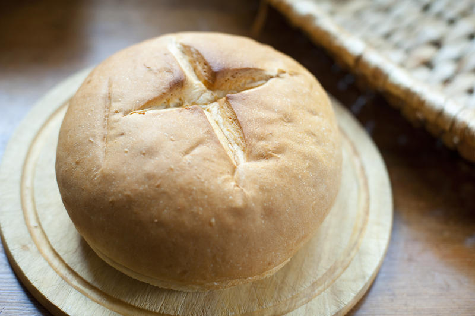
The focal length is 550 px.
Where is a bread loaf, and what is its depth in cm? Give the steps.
Pixel: (198, 161)
Edges: (58, 170), (338, 149)
Span in pixels = sqrt((338 - 58)^2 + (170 - 149)^2) = 281 px
Physical span ≈ 19.5 cm
Depth = focal length * physical span / span in pixels = 550 * 19.5 / 281 = 38.2 cm
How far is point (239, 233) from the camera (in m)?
0.364
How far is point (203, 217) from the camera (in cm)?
36.0
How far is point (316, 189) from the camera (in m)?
0.395
